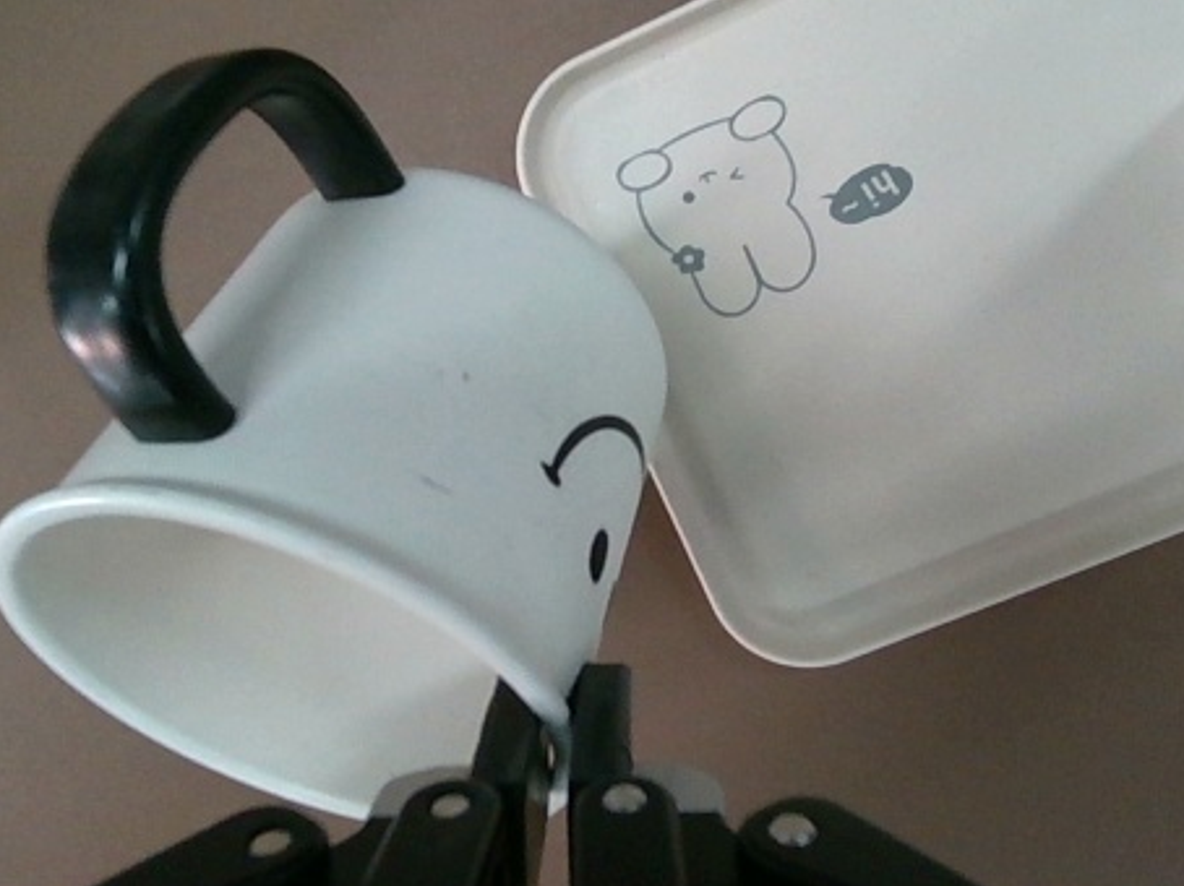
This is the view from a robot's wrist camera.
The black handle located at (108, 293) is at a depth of 4.5in.
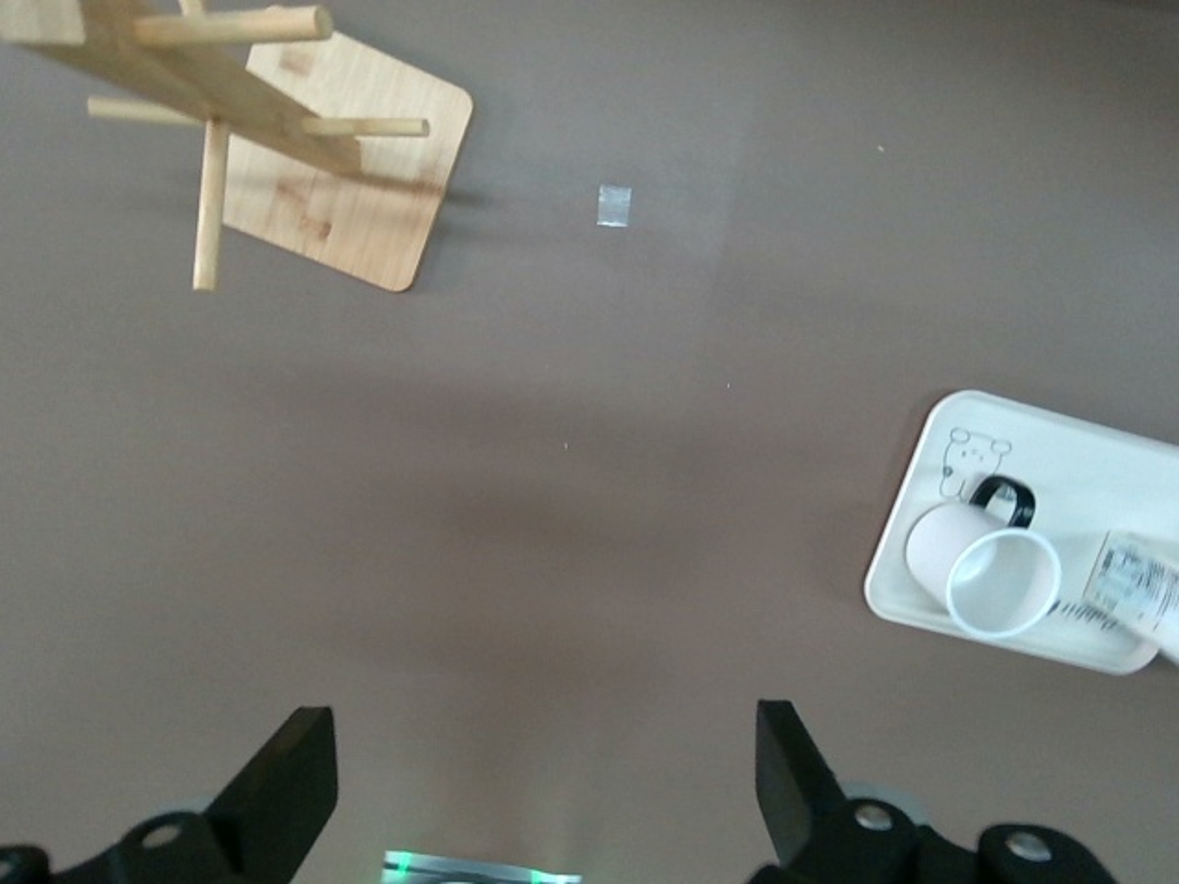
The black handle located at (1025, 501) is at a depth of 24.0in.
